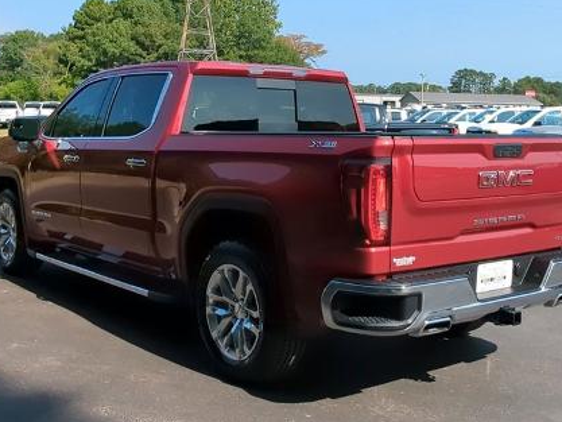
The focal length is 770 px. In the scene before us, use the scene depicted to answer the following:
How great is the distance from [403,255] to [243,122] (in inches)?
79.2

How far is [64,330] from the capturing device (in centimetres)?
580

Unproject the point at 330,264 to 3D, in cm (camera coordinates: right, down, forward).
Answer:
(26, 28, 398)

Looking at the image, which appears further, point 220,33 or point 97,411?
point 220,33

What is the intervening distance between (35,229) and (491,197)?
4309 millimetres

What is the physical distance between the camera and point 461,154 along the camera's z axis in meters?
4.16

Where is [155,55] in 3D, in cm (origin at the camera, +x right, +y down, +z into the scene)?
(-1145, -1415, 6986)

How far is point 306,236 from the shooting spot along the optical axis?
13.4ft

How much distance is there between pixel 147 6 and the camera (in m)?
71.2

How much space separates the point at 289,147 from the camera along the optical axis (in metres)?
4.18

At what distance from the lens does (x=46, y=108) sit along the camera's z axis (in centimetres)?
4734

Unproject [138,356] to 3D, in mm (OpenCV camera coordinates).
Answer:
(-957, 972, 5240)

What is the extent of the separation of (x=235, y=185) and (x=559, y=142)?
2.03m

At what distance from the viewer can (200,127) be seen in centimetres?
536

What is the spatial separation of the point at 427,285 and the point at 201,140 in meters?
1.77

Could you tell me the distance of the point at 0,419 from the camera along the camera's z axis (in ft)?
13.6

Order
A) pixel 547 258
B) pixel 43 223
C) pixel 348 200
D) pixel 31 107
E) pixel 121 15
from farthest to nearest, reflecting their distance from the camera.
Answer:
pixel 121 15, pixel 31 107, pixel 43 223, pixel 547 258, pixel 348 200

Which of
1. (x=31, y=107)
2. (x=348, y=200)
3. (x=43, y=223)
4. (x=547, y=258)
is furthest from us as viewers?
(x=31, y=107)

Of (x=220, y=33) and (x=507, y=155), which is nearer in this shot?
(x=507, y=155)

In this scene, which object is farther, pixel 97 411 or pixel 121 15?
pixel 121 15

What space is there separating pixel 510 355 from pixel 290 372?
1787 millimetres

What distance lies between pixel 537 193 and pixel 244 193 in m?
1.76

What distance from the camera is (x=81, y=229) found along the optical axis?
6205mm
